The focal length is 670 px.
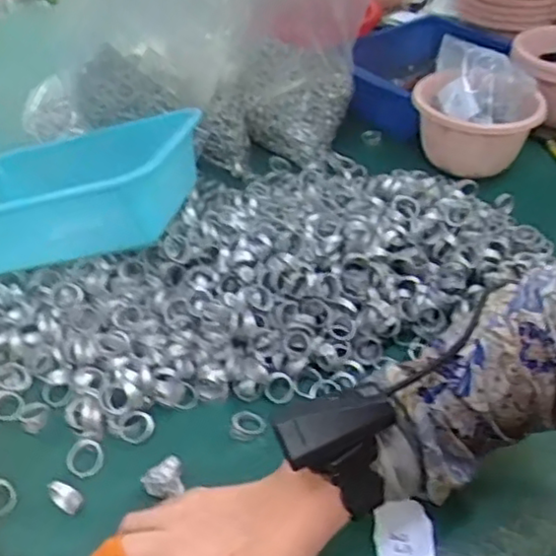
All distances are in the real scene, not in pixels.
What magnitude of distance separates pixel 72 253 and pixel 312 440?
1.236ft

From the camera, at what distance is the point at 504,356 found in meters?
0.422

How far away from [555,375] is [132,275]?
14.59 inches

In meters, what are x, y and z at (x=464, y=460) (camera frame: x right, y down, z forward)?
(0.123, 0.120, 0.440)

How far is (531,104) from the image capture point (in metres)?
0.806

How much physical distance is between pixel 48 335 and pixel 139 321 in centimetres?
8.0

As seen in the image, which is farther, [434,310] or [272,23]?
[272,23]

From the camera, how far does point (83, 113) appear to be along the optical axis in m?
0.756

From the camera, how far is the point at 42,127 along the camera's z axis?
0.833 meters

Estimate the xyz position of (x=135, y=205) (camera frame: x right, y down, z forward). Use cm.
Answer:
(-14.3, -7.3, 67.7)

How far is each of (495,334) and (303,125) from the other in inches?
19.47

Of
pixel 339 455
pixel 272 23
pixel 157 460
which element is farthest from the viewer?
pixel 272 23

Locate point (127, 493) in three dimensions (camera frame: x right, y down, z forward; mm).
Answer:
(-109, 157, 493)

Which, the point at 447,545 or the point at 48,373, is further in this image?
the point at 48,373

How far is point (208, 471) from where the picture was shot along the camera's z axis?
52.7cm

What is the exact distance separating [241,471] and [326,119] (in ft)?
1.632

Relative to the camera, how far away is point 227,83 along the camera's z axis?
0.858m

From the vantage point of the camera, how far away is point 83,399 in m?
0.542

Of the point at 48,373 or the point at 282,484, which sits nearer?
the point at 282,484

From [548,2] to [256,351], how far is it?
781mm

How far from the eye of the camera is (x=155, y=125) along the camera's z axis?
0.712m

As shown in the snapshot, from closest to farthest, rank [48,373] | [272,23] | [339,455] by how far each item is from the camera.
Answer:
1. [339,455]
2. [48,373]
3. [272,23]

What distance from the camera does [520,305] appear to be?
43.1cm
